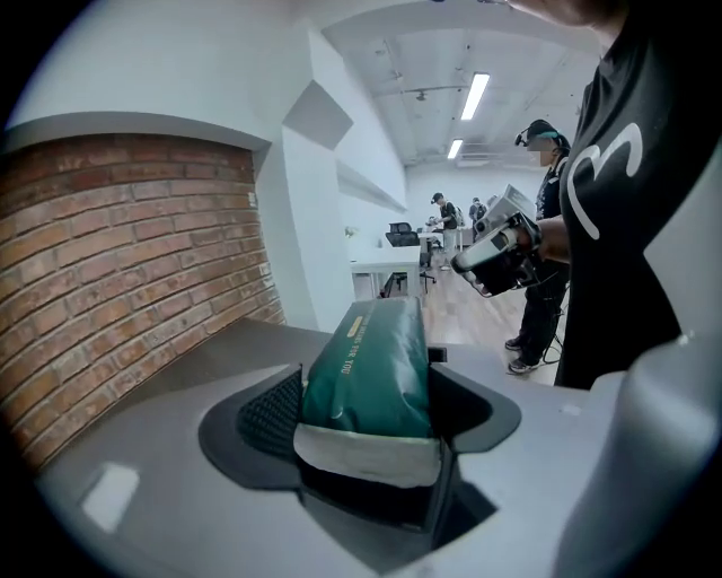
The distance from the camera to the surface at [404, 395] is 2.7 inches.
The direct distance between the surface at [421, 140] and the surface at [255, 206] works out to 171.2 inches.
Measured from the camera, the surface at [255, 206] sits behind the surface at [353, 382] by 20.8 inches.
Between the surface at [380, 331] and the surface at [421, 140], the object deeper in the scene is the surface at [421, 140].
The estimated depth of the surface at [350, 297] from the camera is 40.9 inches.
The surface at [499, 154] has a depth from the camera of 124.1 inches.
